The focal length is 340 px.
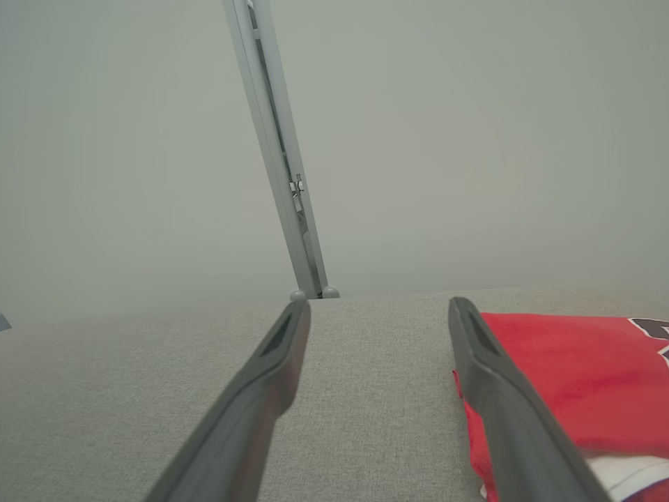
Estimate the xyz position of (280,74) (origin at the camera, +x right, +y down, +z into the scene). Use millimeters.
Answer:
(-100, -329, 678)

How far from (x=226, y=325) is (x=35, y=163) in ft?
2.40

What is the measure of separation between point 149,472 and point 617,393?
13.43 inches

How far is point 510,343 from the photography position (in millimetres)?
259

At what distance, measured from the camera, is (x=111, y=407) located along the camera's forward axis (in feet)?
1.14

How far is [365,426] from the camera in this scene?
10.43 inches

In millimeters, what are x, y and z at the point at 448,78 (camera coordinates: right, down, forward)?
(200, -305, 607)

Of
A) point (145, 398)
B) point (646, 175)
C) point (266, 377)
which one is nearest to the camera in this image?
point (266, 377)

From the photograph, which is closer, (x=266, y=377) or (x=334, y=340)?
(x=266, y=377)

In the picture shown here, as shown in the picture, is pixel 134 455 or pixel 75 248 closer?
pixel 134 455

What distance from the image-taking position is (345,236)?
0.76 metres

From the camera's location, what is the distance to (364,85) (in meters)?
0.65

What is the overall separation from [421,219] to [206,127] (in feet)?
1.54

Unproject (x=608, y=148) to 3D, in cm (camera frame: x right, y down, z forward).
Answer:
(48.9, -18.6, 57.1)

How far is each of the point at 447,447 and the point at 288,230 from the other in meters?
0.61

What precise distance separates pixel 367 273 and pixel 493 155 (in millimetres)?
355

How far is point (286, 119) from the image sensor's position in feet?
2.31

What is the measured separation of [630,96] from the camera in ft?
1.76

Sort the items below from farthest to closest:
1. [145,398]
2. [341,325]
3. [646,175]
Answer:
[646,175], [341,325], [145,398]

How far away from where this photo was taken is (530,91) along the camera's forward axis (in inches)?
22.75

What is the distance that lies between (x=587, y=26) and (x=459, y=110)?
0.23m

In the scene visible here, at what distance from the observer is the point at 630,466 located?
150mm
